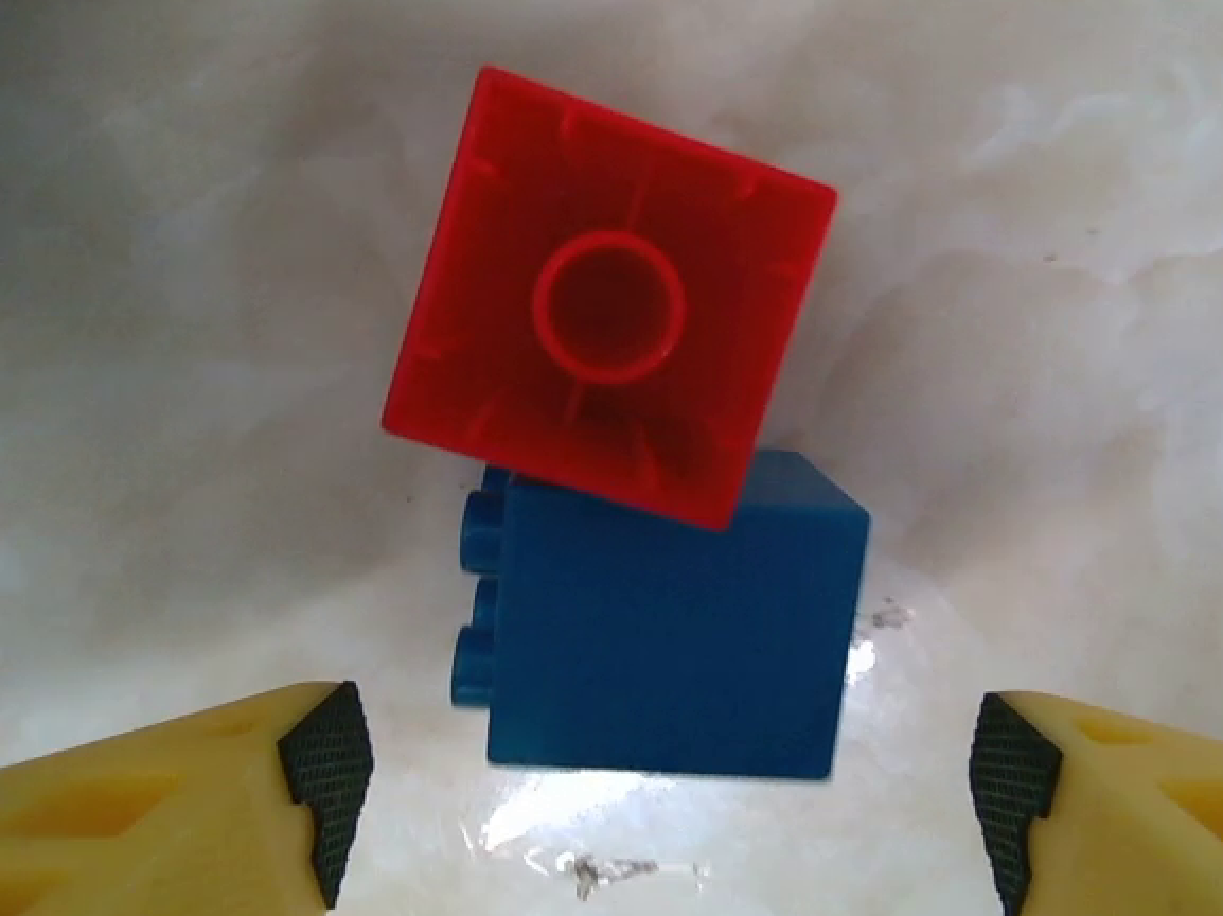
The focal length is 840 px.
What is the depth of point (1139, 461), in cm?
12.3
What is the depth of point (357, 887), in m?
0.125
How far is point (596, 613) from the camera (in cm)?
8.7
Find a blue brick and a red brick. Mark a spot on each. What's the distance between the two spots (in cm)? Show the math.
Blue brick: pixel (666, 620), depth ~ 8.7 cm
Red brick: pixel (613, 344), depth ~ 7.4 cm
Offset in the image plane ~ 2.8 cm
Depth offset = 8.7 - 7.4 = 1.3 cm
Straight-line distance = sqrt(offset in the image plane**2 + depth offset**2) = sqrt(2.8**2 + 1.3**2) = 3.1 cm
